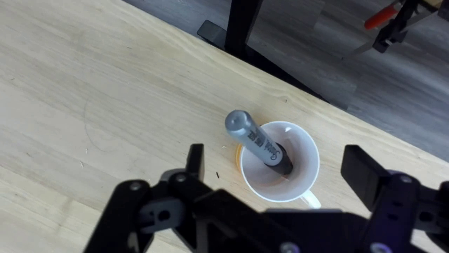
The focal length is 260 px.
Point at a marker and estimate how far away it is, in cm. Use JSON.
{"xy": [243, 129], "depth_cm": 18.1}
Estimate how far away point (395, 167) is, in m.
0.326
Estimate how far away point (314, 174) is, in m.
0.237
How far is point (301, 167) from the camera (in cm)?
27.0
